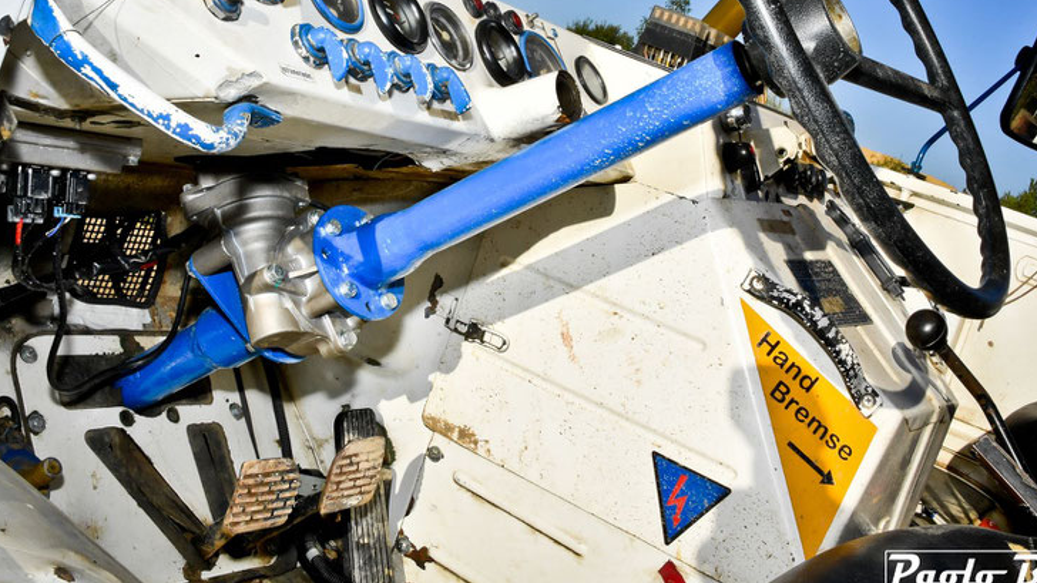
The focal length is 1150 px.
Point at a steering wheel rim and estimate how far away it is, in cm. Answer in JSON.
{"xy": [782, 39], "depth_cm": 84.8}
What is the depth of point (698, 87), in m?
1.007
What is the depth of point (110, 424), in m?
1.396
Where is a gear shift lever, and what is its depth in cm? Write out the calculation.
Location: (938, 345)
Edges: (915, 312), (1023, 469)
Apparent size = √((1023 − 915)² + (469 − 312)²) = 191 px
Physical size ≈ 23.2 cm
Depth = focal length × physical size / apparent size = 1150 × 23.2 / 191 = 139.7 cm
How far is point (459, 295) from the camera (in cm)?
153.2
